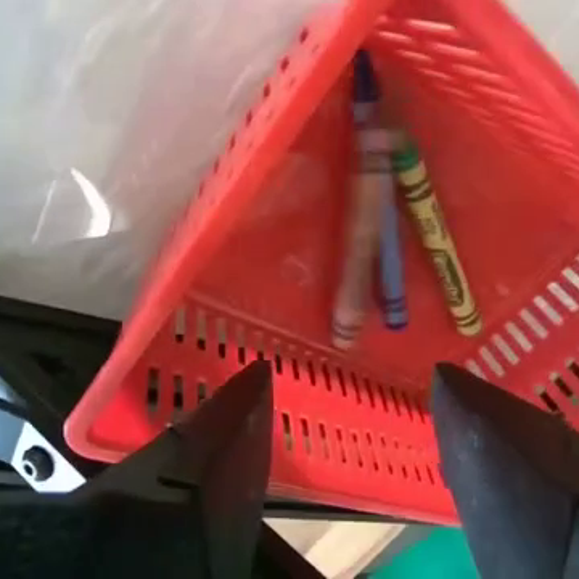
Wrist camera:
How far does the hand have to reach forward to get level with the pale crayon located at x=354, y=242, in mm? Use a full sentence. Projected onto the approach axis, the distance from the fingertips to the pale crayon located at x=354, y=242 comes to 66 mm.
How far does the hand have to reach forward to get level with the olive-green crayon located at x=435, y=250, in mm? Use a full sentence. Projected onto the approach axis, the distance from the fingertips to the olive-green crayon located at x=435, y=250 comes to 74 mm.
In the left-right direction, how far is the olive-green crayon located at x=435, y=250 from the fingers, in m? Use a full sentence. Laterally, the olive-green crayon located at x=435, y=250 lies away from the gripper tips by 0.033 m to the right.
